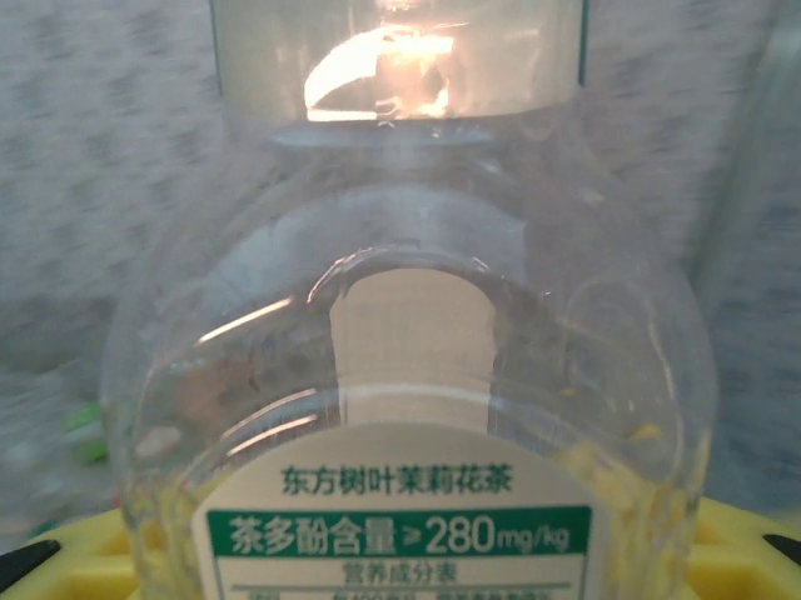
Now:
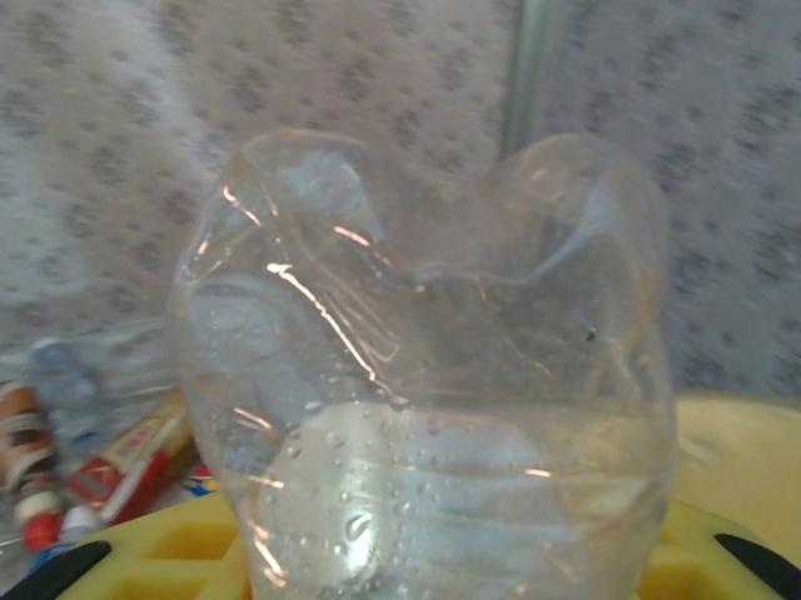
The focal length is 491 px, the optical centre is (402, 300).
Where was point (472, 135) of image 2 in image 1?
[672, 199]
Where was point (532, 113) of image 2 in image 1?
[747, 184]
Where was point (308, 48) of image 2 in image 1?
hidden
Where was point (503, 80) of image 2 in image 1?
[718, 148]
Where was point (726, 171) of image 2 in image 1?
out of view
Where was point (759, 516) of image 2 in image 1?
out of view
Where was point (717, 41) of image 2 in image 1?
out of view
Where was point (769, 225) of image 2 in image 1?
out of view
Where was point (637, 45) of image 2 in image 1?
out of view
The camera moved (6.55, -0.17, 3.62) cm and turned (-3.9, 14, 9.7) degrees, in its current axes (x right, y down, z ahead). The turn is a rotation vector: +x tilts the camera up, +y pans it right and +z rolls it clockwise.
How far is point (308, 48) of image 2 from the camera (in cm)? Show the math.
Same point in image 1: hidden, so can't triangulate
Estimated depth ≈ 51.3 cm
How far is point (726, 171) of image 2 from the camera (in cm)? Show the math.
Same point in image 1: out of view, so can't triangulate
Estimated depth ≈ 34.6 cm
